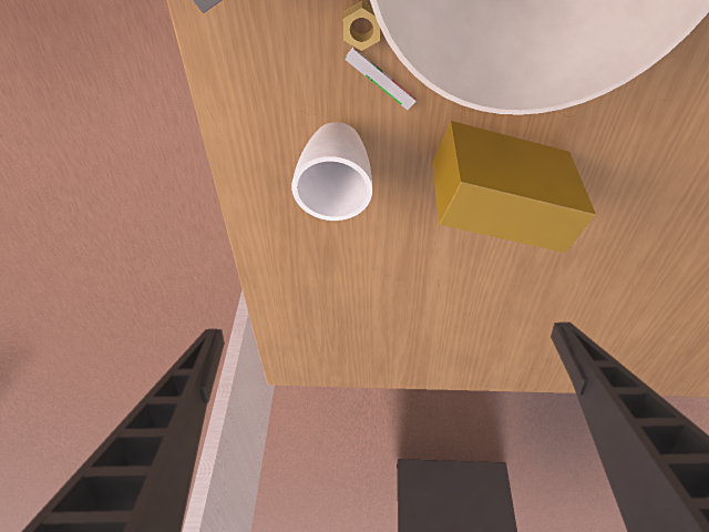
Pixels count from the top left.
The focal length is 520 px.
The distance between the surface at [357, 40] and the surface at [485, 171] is 13 cm.
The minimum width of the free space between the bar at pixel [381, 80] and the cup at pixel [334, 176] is 4 cm.
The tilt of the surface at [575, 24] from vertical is 34°.
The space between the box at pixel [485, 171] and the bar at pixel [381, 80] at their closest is 4 cm.
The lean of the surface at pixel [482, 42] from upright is 33°.
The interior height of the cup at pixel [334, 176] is 6 cm.
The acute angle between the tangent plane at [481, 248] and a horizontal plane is 0°.
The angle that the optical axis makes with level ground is 43°.
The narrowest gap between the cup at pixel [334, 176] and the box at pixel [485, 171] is 5 cm.
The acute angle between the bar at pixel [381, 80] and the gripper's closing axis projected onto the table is 40°.
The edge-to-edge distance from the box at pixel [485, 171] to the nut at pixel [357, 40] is 9 cm.
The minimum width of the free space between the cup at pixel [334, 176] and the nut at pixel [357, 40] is 6 cm.
